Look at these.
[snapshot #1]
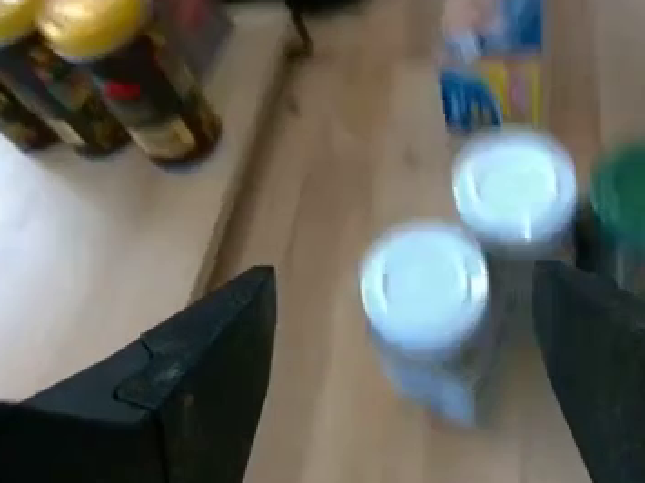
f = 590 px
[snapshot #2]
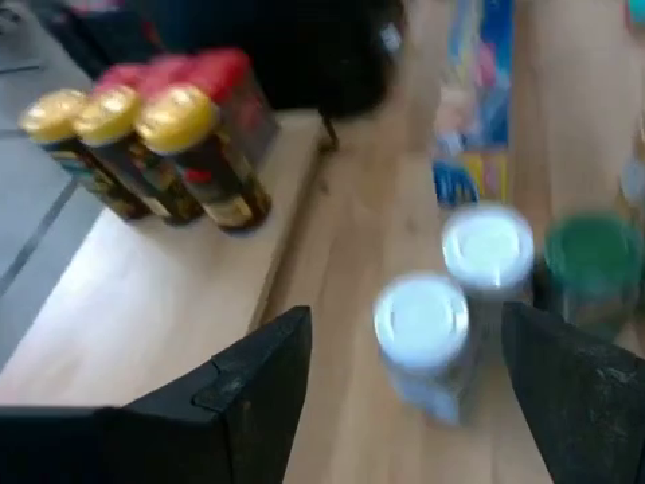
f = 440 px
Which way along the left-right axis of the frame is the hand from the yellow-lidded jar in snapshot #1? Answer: right
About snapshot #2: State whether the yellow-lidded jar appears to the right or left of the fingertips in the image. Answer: left
